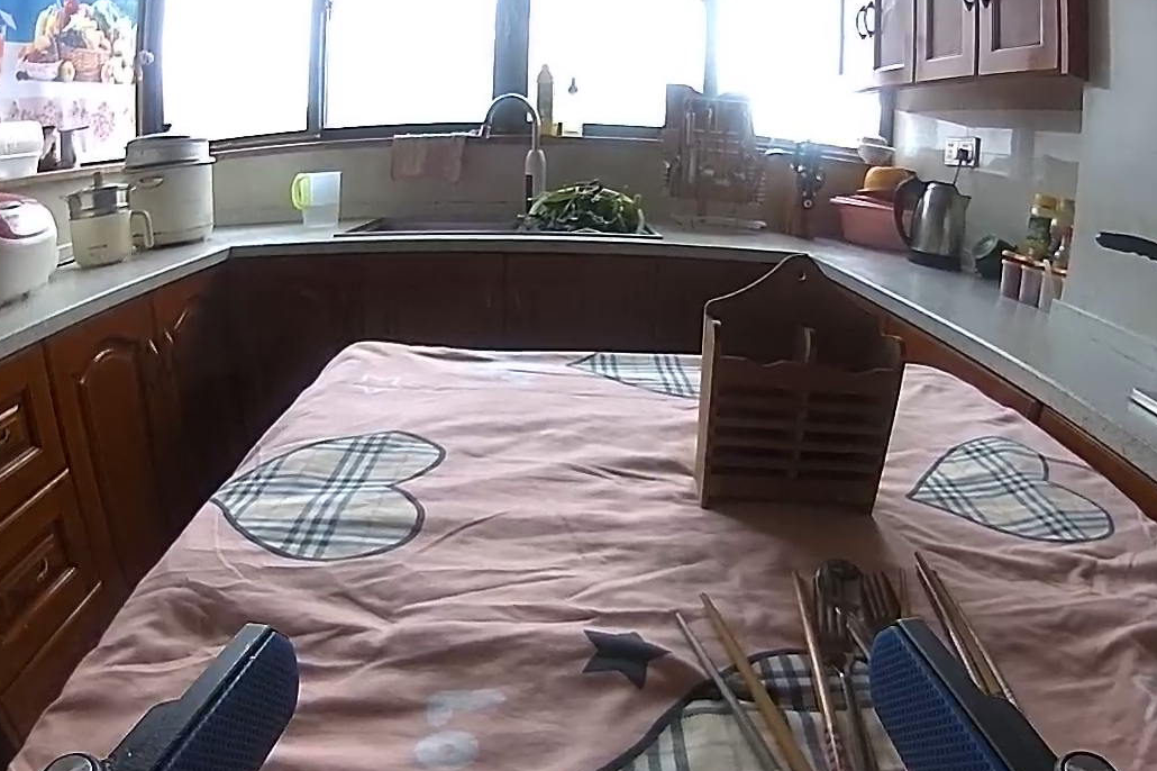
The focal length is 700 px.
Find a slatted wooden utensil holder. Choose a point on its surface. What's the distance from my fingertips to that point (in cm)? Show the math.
Where the fingertips would meet: at (577, 606), depth ≈ 13.1 cm
Slatted wooden utensil holder: at (795, 371), depth ≈ 47.3 cm
Forward = object depth − fingertip depth = 47.3 − 13.1 = 34.2 cm
Right of the fingertips ≈ 15.4 cm
Down from the fingertips ≈ -7.3 cm
Total distance = √(forward² + right² + down²) = √(34.2² + 15.4² + (-7.3)²) = 38.2 cm
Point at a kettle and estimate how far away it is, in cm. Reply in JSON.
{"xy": [927, 208], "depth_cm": 155.7}
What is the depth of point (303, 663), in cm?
32.9
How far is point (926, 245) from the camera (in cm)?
158.3
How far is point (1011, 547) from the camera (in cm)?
44.9
